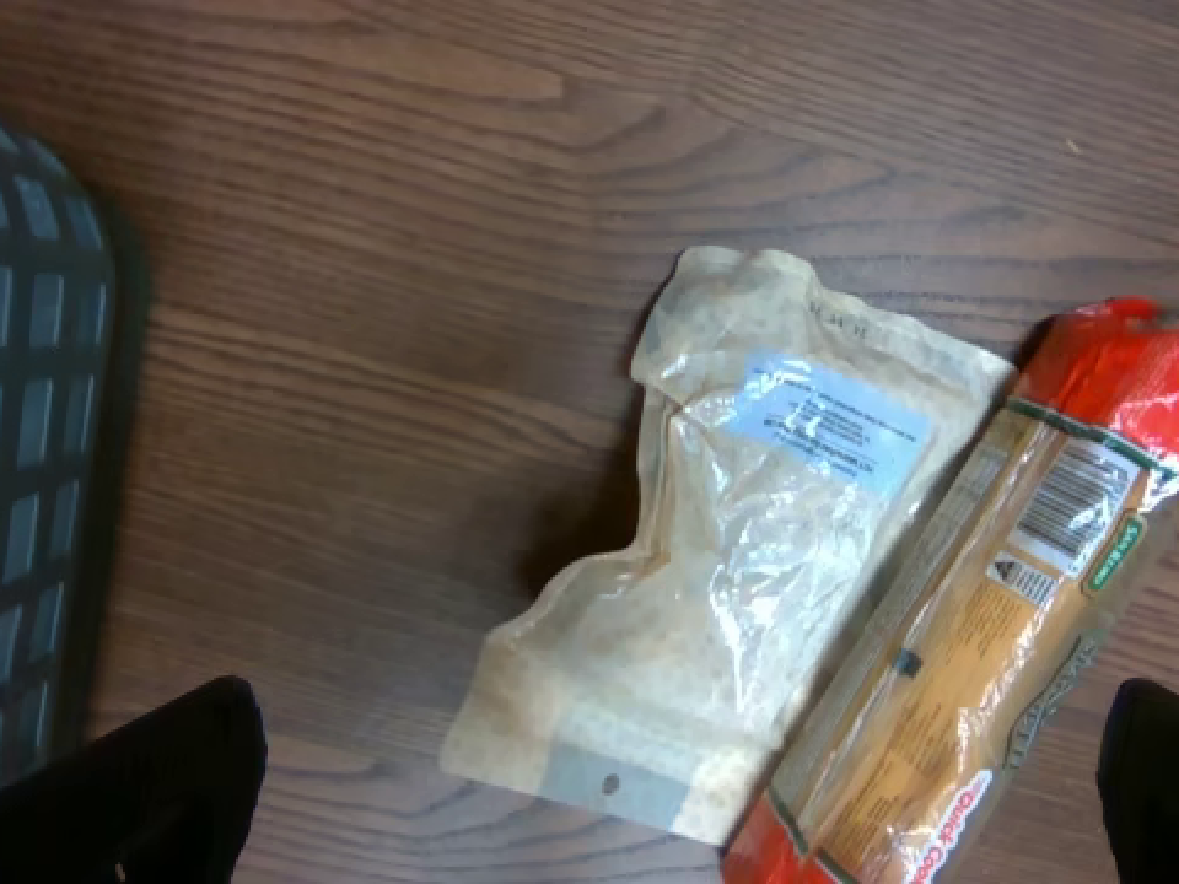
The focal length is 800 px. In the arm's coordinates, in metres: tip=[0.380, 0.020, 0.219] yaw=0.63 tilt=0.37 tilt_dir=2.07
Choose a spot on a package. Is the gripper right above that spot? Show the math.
Package: at (1111, 433)
Going straight down, the gripper lands at: (637, 483)
Gap right in the image: about 0.162 m
Gap up in the image: about 0.023 m
Image right, in the arm's axes = (cos(yaw), sin(yaw)) = (cos(0.63), sin(0.63)) = (0.808, 0.589)
Image up, in the arm's axes = (-sin(yaw), cos(yaw)) = (-0.589, 0.808)
Move = gap right * image right + gap up * image up = 0.162 * (0.808, 0.589) + 0.023 * (-0.589, 0.808) = (0.117, 0.114) m
Goal = tip + move = (0.380, 0.020) + (0.117, 0.114) = (0.497, 0.134) m
Length of the move = sqrt(0.117^2 + 0.114^2) = 0.163 m
Lined up (within 0.02 m)? 0.163 >= 0.02, so no
